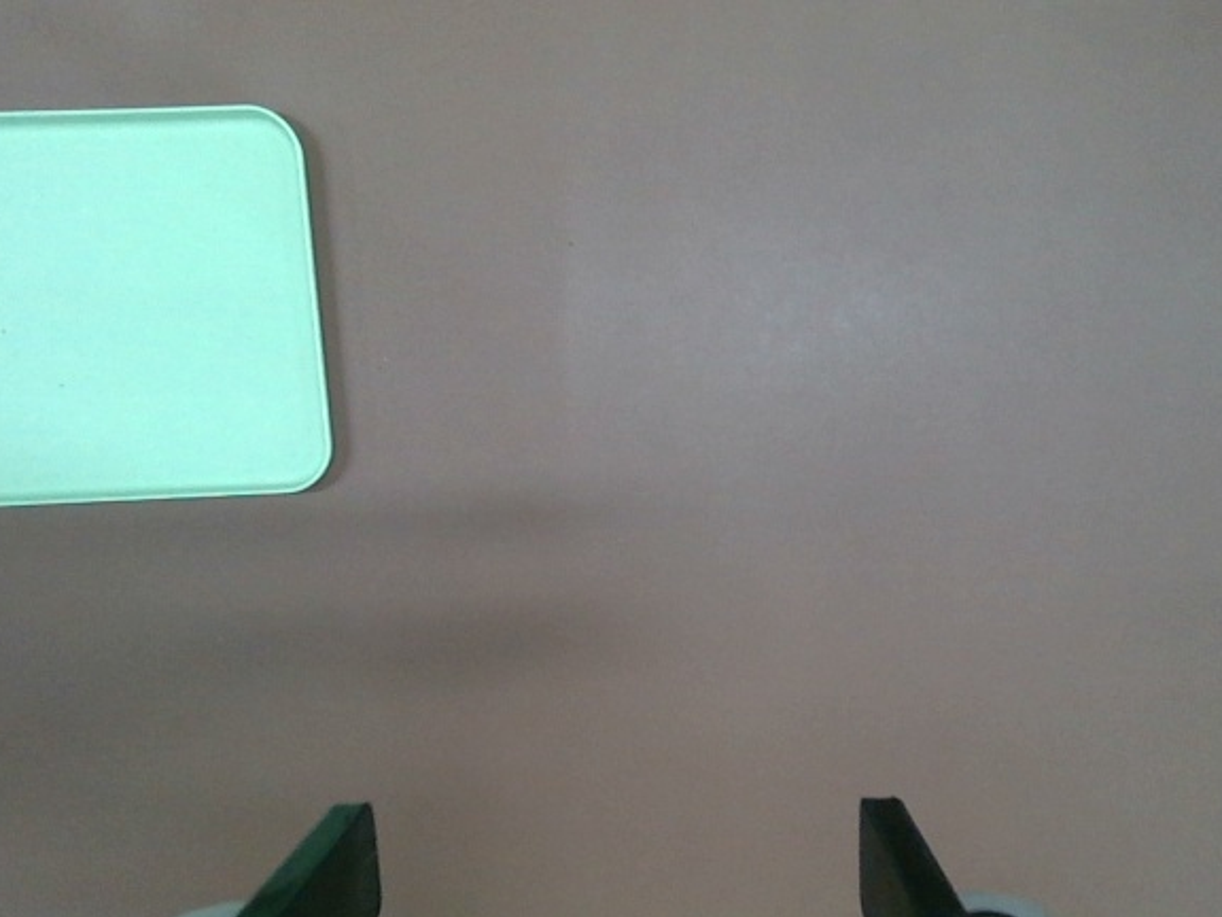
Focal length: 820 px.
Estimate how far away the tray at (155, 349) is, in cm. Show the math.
Actual size ≈ 26.8 cm
Edge pixels: (148, 111), (161, 497)
Size in pixels = √((161 - 148)² + (497 - 111)²) = 386 px
Distance from the camera = focal length × actual size / size in pixels = 820 × 26.8 / 386 = 56.9 cm
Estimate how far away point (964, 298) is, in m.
0.594
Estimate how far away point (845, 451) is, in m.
0.609
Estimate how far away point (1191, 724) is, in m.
0.646
